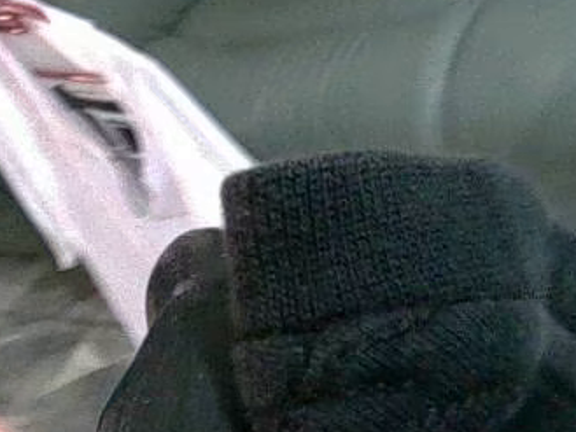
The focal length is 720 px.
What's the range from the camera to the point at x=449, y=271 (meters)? 0.064m.
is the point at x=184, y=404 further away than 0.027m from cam Yes.
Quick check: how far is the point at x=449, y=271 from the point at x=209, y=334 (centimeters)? 2.4cm.
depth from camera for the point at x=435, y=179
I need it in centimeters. 6.7cm.
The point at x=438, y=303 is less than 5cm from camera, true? No.
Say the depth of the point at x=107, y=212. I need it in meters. 0.719m.
